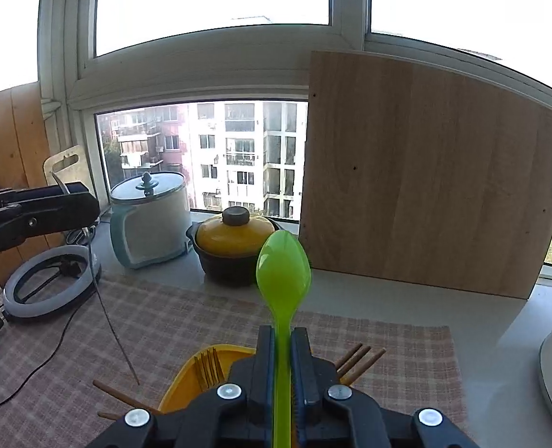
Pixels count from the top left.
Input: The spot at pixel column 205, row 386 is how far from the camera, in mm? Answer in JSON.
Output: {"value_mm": 230}
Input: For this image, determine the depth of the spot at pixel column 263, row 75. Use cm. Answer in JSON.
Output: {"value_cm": 50.6}
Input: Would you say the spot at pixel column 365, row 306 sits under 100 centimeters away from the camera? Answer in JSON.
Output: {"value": true}
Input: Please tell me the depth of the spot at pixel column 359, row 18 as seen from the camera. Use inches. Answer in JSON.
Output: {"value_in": 16.6}
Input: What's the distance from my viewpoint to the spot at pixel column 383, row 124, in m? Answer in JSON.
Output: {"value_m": 0.461}
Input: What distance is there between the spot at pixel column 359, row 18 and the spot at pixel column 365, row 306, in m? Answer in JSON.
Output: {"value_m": 0.522}
